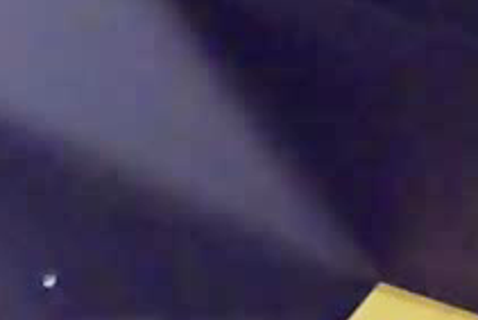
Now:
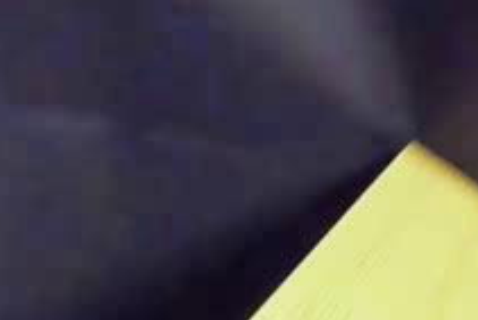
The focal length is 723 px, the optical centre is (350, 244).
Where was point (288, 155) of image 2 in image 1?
[298, 313]
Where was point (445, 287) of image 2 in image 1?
out of view
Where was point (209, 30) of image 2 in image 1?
[207, 242]
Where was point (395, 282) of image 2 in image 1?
out of view
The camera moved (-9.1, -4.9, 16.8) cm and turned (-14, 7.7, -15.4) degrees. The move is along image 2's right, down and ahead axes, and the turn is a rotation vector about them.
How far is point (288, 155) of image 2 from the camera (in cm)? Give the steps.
In image 1: (298, 313)
Lens distortion: too large to triangulate
Estimated depth ~ 44.3 cm
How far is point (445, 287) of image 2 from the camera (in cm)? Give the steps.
In image 1: out of view, so can't triangulate
Estimated depth ~ 38.8 cm
